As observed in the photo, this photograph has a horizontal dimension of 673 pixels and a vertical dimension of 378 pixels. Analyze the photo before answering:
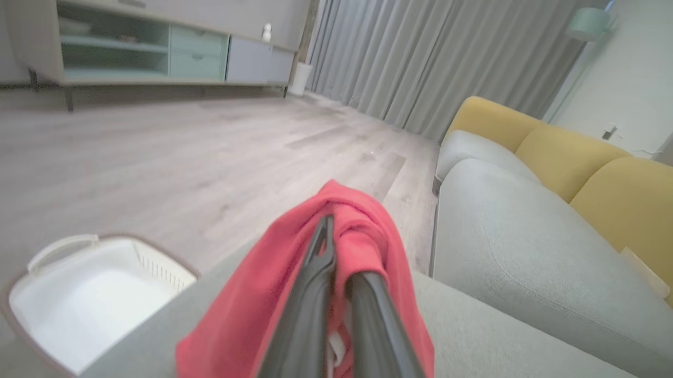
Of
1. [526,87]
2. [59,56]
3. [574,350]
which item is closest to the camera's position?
[574,350]

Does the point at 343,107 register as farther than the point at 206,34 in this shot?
Yes

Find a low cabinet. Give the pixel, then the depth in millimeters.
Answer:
(132, 48), 1317 millimeters

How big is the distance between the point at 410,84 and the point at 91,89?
3235 millimetres

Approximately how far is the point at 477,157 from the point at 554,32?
254.6 cm

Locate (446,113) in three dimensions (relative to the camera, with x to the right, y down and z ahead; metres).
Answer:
(1.455, -1.156, 3.370)

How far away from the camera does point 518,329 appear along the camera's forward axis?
1.128 feet

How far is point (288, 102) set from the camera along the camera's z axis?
2.769 meters

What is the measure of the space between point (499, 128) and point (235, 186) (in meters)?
2.445

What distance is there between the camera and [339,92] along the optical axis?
3752mm

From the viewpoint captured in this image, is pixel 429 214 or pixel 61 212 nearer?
pixel 61 212

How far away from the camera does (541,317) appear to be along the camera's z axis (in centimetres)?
49.3

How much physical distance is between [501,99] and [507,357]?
3644mm

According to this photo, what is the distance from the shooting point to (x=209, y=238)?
32.39 inches

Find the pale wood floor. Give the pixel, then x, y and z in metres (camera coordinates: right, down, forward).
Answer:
(157, 157), at (-0.782, -0.187, 1.108)

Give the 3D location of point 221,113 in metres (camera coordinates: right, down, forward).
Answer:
(-0.824, -0.628, 1.830)

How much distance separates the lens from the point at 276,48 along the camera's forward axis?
2.317 m

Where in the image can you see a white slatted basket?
(94, 294)

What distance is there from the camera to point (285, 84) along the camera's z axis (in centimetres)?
276.2

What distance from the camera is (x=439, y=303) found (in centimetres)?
33.4
